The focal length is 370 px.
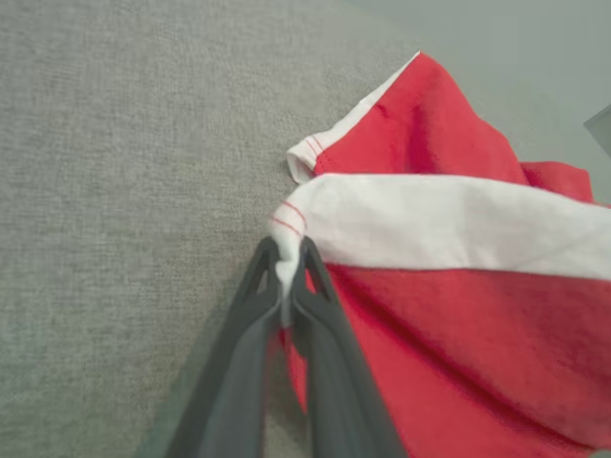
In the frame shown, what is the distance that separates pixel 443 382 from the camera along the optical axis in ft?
0.495

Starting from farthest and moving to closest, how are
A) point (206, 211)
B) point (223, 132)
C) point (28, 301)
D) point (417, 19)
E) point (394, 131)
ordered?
point (417, 19) > point (394, 131) > point (223, 132) > point (206, 211) > point (28, 301)

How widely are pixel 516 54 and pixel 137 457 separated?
92.2 centimetres

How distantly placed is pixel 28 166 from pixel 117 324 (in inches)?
2.14

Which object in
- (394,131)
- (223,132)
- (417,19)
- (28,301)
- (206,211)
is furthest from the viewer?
(417,19)

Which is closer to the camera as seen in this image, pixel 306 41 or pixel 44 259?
pixel 44 259

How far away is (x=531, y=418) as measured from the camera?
0.155 m

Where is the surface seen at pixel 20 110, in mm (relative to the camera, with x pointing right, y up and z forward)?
(-90, 38, 107)

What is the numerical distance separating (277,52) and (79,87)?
116mm

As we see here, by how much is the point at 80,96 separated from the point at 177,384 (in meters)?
0.103

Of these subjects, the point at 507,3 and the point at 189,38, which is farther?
the point at 507,3

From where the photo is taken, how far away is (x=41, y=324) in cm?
8.8

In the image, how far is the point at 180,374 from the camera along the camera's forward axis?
0.104m

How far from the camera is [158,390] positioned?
0.099 meters

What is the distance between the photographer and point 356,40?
0.879 ft

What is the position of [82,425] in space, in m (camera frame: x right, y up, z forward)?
(-0.055, -0.049, 0.086)

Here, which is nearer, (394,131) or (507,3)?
(394,131)

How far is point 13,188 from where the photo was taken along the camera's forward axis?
9.6 centimetres

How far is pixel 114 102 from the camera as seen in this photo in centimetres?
12.9

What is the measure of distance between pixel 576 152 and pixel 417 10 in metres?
0.387

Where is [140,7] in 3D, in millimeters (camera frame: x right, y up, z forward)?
(-76, 103, 162)

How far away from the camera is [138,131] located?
13.0 centimetres

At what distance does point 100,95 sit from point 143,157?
29mm
